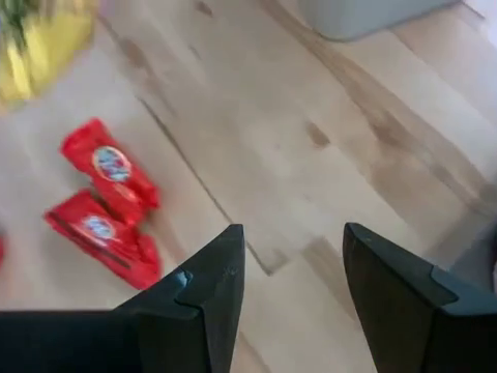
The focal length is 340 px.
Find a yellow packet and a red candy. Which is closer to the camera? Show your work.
Yellow packet: at (36, 56), depth: about 11.6 cm
Red candy: at (110, 239), depth: about 20.9 cm
Depths: 11.6 < 20.9
Closer to the camera: yellow packet
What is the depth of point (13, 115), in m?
0.263
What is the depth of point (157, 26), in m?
0.270
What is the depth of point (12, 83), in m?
0.118
